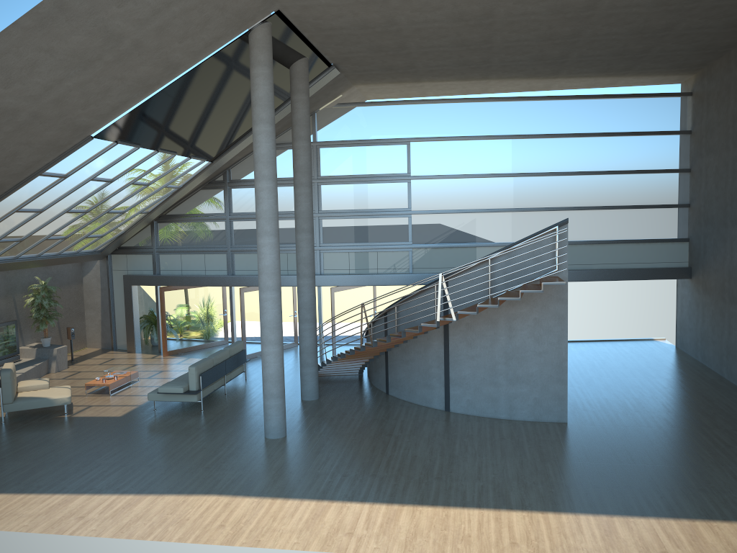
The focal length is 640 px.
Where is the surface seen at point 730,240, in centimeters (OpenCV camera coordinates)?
(785, -79, 1386)

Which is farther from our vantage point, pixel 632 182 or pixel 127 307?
pixel 127 307

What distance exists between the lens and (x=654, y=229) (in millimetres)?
16616

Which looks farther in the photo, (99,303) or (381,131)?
(99,303)

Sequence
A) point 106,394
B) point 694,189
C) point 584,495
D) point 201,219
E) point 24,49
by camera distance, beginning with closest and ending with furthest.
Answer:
1. point 24,49
2. point 584,495
3. point 106,394
4. point 694,189
5. point 201,219

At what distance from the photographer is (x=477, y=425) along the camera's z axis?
37.2ft

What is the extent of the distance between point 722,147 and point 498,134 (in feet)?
16.8

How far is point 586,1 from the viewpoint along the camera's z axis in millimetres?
10289

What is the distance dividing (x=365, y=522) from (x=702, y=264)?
11766 mm

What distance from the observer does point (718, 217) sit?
1451 centimetres

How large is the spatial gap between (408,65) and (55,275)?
11.5m

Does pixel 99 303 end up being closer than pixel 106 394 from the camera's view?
No

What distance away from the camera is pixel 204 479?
9.26 m

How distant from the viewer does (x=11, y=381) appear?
12112 millimetres

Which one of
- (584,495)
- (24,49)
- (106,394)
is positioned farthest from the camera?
(106,394)

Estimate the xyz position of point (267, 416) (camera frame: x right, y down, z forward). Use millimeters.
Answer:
(-1732, 2398, 10935)

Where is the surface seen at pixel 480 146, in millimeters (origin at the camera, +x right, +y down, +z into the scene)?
(2871, -3332, 16372)

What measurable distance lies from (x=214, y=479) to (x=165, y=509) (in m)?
1.03

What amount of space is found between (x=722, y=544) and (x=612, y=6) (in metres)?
8.25

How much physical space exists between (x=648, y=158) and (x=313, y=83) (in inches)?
346

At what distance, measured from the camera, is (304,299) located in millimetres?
13029

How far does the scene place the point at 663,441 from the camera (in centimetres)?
1034

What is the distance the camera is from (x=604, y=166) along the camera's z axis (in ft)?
54.0
